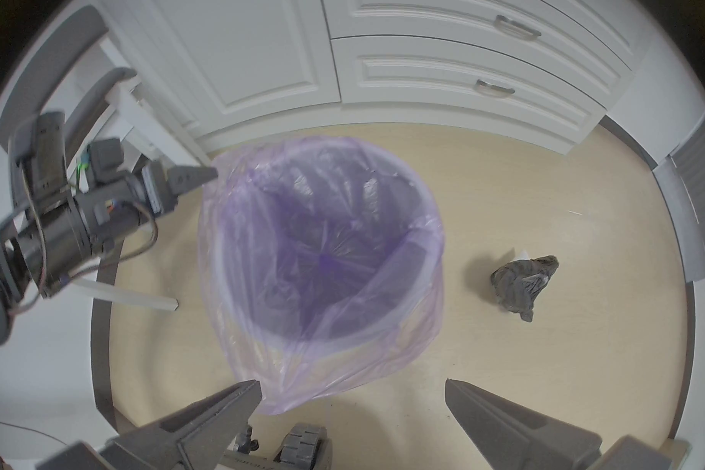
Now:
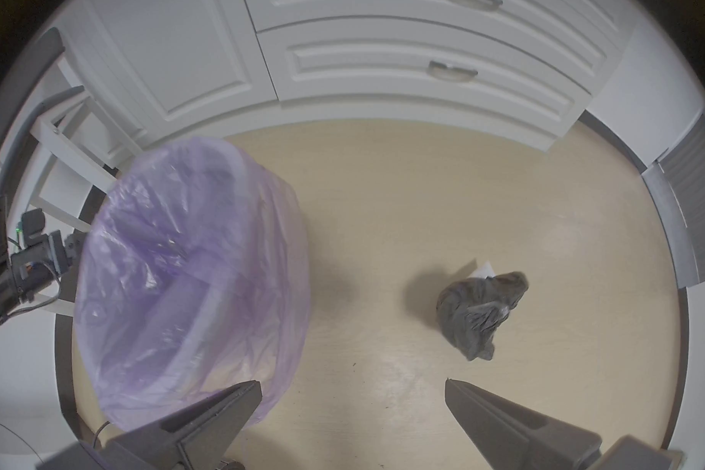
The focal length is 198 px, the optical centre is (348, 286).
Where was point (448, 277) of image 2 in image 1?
[494, 262]
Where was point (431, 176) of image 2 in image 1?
[476, 179]
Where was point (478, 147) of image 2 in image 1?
[510, 153]
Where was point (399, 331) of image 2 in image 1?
[461, 303]
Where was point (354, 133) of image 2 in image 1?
[408, 138]
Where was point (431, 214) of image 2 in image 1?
[479, 211]
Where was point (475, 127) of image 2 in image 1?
[507, 135]
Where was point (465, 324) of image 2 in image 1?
[522, 288]
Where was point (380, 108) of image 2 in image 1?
[430, 116]
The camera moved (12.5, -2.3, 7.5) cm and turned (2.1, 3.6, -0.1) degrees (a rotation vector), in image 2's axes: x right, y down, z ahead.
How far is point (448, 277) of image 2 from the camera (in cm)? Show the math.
Match in image 1: (494, 262)
Lens distortion: too large to triangulate
Estimated depth ≈ 32.4 cm
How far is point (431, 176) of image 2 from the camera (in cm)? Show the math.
Match in image 1: (476, 179)
Lens distortion: too large to triangulate
Estimated depth ≈ 37.5 cm
